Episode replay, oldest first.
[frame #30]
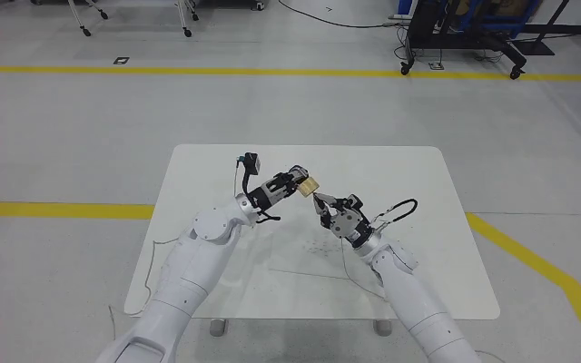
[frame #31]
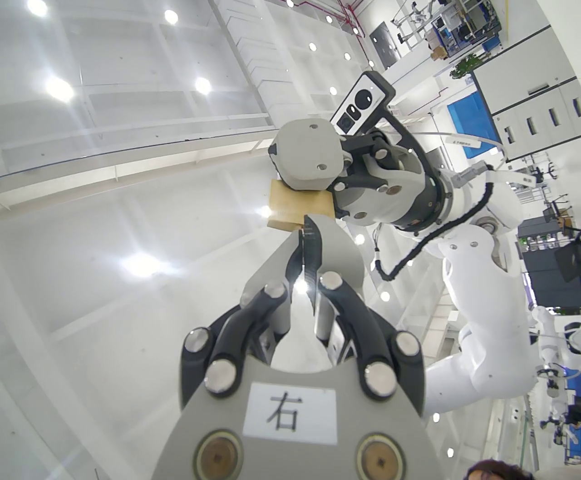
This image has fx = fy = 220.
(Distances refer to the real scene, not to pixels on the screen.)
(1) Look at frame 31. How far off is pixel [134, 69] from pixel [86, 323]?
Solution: 2.71 m
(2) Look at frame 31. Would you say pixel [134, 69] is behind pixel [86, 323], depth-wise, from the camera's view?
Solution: Yes
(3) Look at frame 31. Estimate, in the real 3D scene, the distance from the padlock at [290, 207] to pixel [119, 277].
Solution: 2.47 m
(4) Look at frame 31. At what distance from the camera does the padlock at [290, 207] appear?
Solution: 0.14 m
